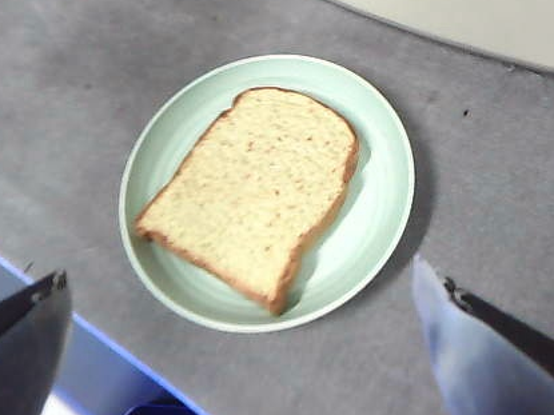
**Question:** the depth at the plate near column 378, row 199? Reply in plain English.
**Answer:** 39.2 centimetres, roughly.

**Question:** Depth to point column 286, row 334, please. Reply in plain English.
**Answer:** Somewhere near 38.0 centimetres.

**Question:** distance the plate near column 378, row 199 and point column 389, row 176
Reply in plain English.
**Answer:** Roughly 1.6 centimetres.

**Question:** Relative to the camera, is point column 70, row 236 nearer than point column 543, row 151?
**Answer:** no

